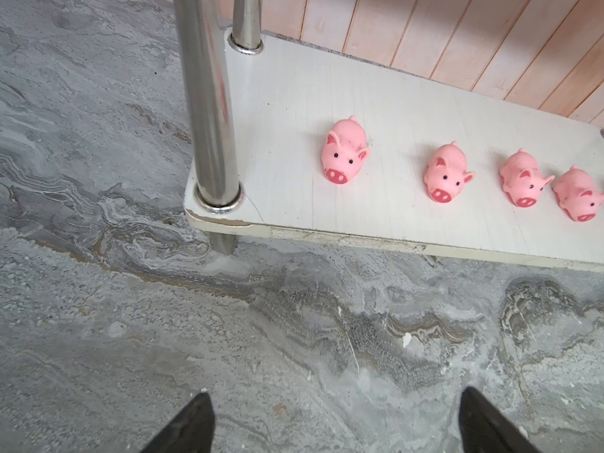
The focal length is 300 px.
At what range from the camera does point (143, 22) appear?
375mm

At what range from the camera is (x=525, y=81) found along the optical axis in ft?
1.470

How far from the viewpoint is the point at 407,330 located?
248mm

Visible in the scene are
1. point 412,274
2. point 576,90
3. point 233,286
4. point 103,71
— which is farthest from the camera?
point 576,90

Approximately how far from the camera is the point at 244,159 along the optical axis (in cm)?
22.2

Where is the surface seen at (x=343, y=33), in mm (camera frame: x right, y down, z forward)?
(60, -253, 425)

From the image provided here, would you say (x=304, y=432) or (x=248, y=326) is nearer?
(x=304, y=432)

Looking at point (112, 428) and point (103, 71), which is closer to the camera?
point (112, 428)

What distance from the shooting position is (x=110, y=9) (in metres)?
0.375

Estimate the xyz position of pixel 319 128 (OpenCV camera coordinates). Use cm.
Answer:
(1.6, -7.6, 25.1)

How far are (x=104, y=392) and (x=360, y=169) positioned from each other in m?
0.221

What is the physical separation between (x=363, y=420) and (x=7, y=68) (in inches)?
16.41

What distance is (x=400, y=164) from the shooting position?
24.9cm

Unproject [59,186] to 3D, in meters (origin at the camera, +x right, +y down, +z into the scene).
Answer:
(-0.186, -0.029, 0.261)

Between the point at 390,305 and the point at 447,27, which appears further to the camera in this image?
the point at 447,27

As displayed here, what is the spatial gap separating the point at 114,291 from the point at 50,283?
0.127 ft

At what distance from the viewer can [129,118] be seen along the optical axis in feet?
0.999

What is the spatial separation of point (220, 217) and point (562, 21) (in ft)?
1.705

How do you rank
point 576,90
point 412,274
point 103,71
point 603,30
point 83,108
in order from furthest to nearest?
point 576,90
point 603,30
point 103,71
point 83,108
point 412,274

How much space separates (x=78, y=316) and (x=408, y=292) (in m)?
0.249

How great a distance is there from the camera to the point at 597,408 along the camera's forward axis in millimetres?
240

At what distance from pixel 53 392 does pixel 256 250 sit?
14.7 centimetres

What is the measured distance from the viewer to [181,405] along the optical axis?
202 millimetres
